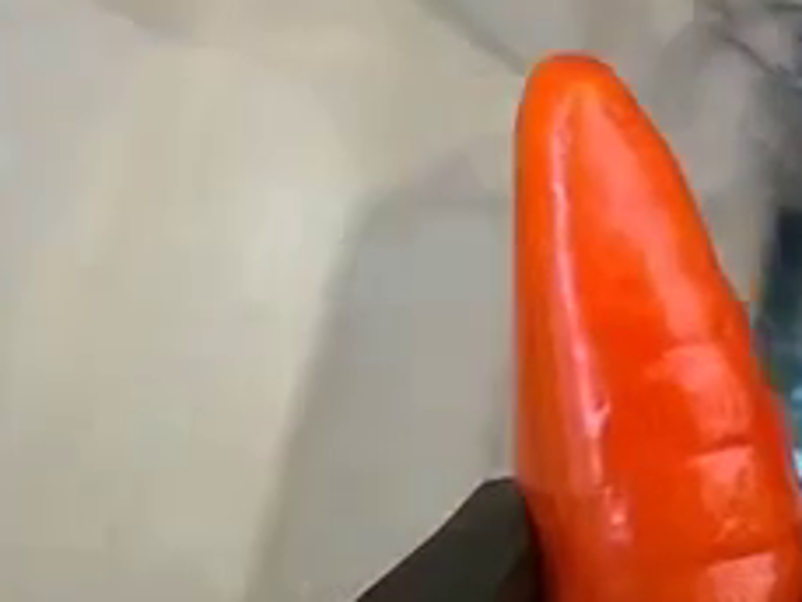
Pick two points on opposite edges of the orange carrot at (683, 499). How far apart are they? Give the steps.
Physical span ≈ 2.1 cm
Endpoints: (532, 508), (801, 493)
Span in pixels = √((801 - 532)² + (508 - 493)²) = 269 px
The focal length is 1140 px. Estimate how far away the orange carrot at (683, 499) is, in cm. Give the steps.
Depth = focal length × physical span / span in pixels = 1140 × 2.1 / 269 = 8.9 cm
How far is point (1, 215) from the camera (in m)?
0.216
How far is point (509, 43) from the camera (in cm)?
30.2
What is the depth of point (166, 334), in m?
0.237
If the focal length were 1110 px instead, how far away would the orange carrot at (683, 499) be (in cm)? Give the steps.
Depth = focal length × physical span / span in pixels = 1110 × 2.1 / 269 = 8.7 cm
